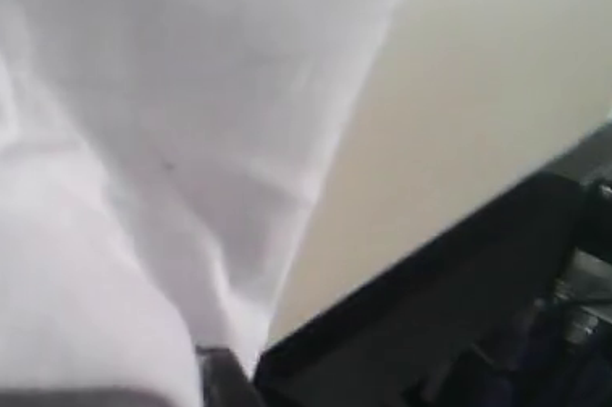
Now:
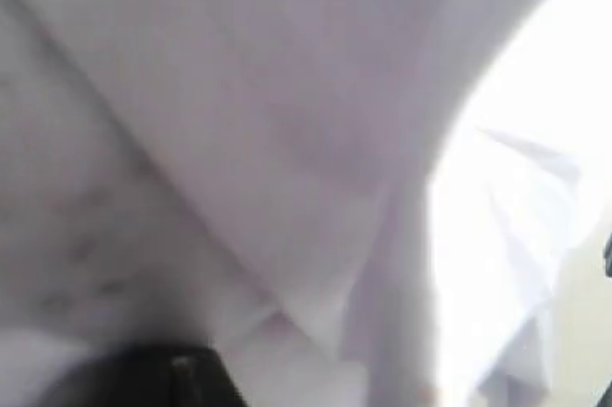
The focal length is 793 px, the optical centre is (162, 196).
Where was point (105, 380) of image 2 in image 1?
moved
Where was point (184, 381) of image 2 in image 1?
on the gripper
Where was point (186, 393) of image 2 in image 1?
on the gripper
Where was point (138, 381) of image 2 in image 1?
on the gripper
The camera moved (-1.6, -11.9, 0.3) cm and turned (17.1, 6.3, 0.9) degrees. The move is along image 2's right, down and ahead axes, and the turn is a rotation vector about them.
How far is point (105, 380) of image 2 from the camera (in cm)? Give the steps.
In image 1: it moved, so can't triangulate
Estimated depth ≈ 12.1 cm
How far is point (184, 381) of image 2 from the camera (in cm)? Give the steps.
In image 1: it moves with the camera, so can't triangulate
Estimated depth ≈ 10.3 cm
